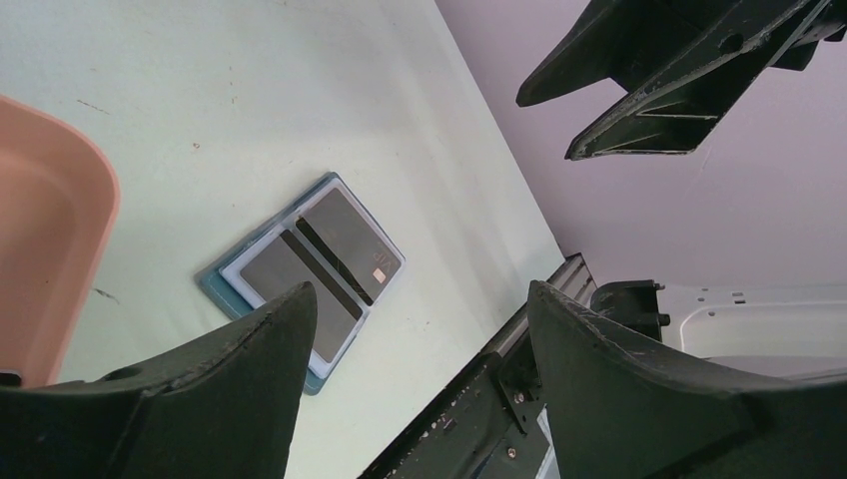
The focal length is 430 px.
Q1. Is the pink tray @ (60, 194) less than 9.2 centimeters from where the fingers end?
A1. no

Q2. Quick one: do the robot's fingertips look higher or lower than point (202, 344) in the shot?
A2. higher

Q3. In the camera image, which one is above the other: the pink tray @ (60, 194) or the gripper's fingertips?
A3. the pink tray @ (60, 194)

